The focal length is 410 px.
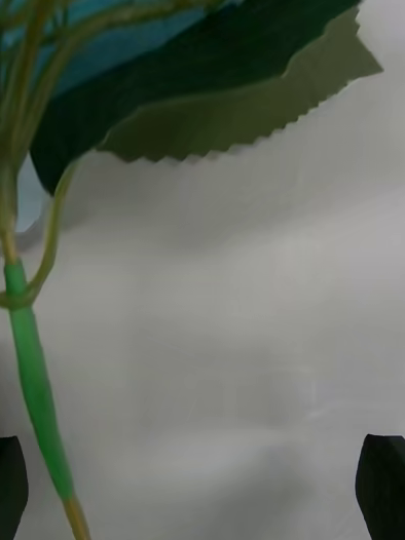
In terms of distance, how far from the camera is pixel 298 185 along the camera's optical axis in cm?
11.8

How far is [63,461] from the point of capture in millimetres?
114

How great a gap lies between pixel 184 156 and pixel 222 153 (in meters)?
0.011

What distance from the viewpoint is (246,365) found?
4.73 inches

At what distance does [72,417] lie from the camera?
0.114 metres

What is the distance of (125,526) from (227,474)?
0.033 meters

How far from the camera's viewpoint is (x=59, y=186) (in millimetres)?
108

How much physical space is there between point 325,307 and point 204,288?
0.037m

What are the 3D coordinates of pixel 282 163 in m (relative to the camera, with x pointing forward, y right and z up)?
(0.117, 0.023, 0.031)

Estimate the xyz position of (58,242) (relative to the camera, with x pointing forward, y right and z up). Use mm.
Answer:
(109, -40, 8)

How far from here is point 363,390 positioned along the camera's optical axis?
126 mm

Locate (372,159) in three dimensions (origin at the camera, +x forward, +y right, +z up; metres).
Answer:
(0.121, 0.051, 0.033)

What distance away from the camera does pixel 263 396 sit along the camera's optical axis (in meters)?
0.122

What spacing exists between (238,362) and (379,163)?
73mm

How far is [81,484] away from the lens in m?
0.115

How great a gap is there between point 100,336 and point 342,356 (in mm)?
72

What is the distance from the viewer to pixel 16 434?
11.2 centimetres

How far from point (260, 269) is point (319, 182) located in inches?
1.22
